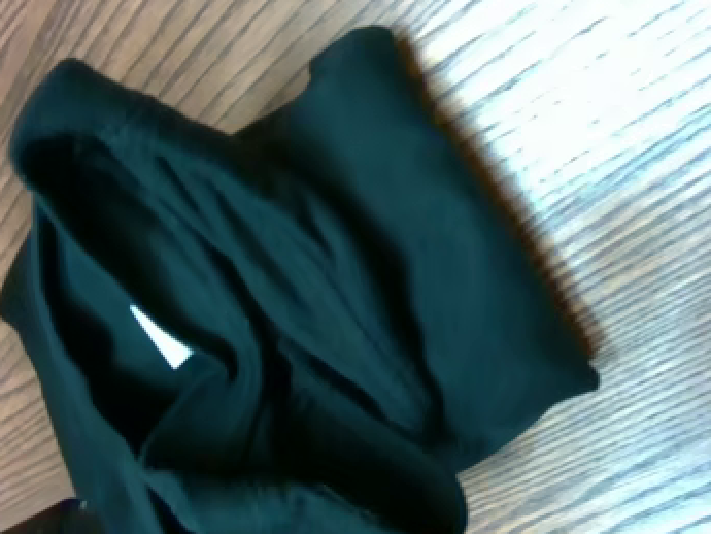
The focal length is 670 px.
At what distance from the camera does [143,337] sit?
0.221m

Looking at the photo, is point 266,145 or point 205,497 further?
point 266,145

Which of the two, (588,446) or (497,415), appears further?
(588,446)

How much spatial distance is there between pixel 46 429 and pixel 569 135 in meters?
0.316

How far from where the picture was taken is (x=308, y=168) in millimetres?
213

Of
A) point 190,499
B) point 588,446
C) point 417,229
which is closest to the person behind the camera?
point 190,499

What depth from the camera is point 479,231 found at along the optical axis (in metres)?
0.203

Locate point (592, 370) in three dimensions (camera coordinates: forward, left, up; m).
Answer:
(0.207, -0.076, -0.033)

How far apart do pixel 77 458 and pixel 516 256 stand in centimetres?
18.3

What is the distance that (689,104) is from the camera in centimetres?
19.2

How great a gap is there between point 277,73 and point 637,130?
13.3cm

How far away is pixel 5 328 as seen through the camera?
371 mm

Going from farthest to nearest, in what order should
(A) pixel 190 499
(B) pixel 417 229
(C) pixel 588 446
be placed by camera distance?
(C) pixel 588 446, (B) pixel 417 229, (A) pixel 190 499

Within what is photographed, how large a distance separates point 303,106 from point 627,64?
0.100 m

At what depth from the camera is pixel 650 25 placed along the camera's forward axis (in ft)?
0.633

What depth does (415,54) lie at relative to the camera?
0.230 metres

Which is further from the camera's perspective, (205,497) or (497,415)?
(497,415)

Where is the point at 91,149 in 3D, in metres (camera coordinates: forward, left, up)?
(0.194, 0.072, 0.032)

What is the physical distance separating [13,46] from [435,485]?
270 mm

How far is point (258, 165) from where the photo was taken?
193 millimetres

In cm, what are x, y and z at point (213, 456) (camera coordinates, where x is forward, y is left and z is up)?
(21.0, 4.4, -5.9)

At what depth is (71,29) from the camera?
0.301 meters

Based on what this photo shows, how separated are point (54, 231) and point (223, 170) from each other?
0.063 meters
